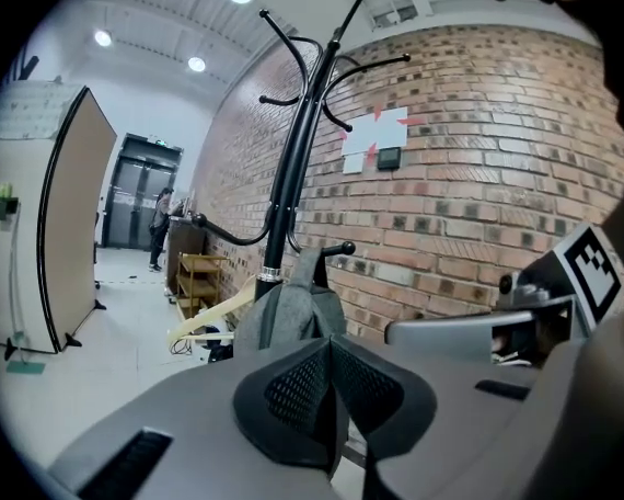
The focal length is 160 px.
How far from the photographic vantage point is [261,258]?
103.4 centimetres

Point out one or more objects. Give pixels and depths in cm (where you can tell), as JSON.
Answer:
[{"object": "backpack", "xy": [291, 310]}, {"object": "coat rack", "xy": [295, 166], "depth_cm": 28.3}]

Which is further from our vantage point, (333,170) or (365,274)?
(333,170)

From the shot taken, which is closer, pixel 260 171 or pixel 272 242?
pixel 272 242

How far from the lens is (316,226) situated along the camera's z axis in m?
0.76

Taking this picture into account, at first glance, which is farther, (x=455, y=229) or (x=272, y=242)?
(x=455, y=229)

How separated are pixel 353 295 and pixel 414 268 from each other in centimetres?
24.8

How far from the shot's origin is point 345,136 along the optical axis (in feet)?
2.26

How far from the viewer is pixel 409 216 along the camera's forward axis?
0.49 meters

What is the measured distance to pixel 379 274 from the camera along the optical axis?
0.54m

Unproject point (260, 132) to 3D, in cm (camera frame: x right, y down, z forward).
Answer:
(-48.4, -106.0, 129.7)

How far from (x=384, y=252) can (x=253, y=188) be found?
3.577ft

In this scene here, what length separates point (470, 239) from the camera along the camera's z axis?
1.173ft

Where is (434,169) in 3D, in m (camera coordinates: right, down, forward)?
(0.402, -0.277, 0.437)

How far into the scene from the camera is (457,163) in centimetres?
38.5

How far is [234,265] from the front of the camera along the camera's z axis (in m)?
1.29

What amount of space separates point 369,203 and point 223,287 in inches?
55.56

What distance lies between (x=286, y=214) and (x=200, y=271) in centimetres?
128.7
